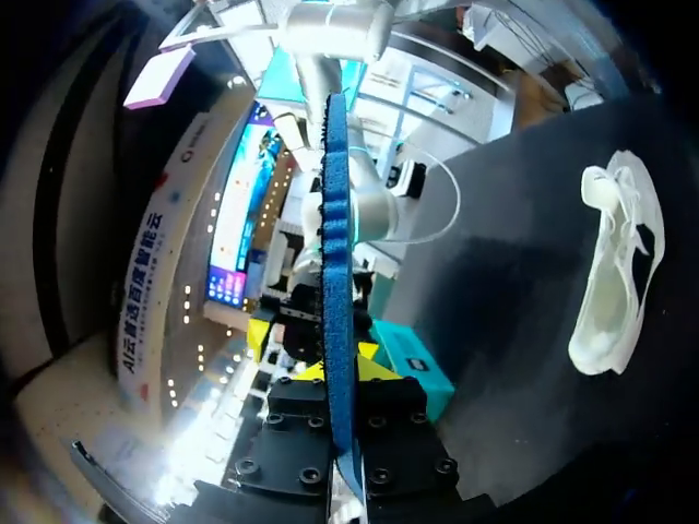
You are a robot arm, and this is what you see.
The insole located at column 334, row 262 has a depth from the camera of 2.3 inches.
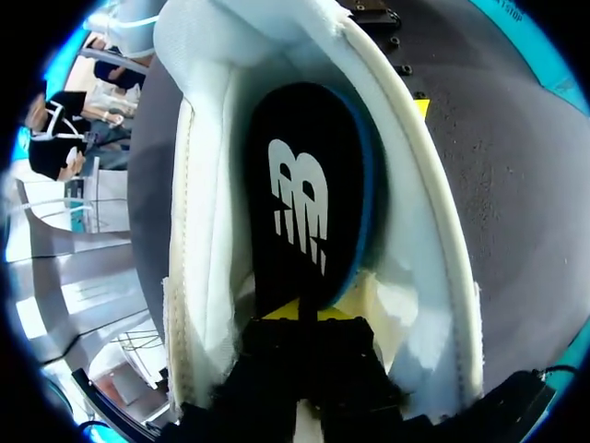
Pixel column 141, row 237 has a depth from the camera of 8.4 inches.
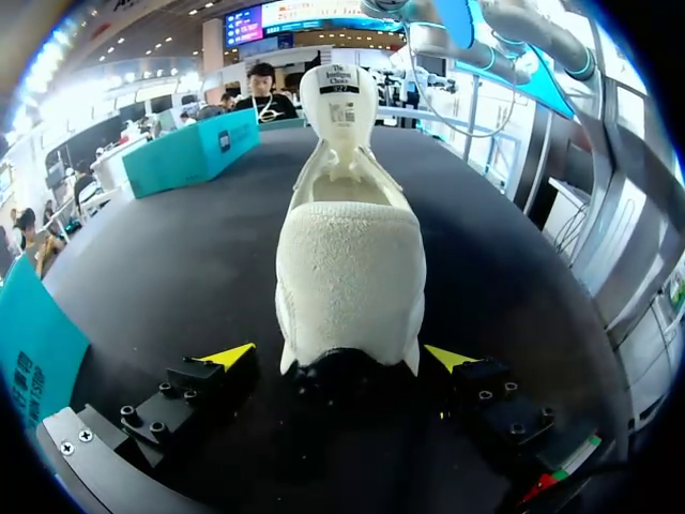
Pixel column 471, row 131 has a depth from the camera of 47.3 inches.
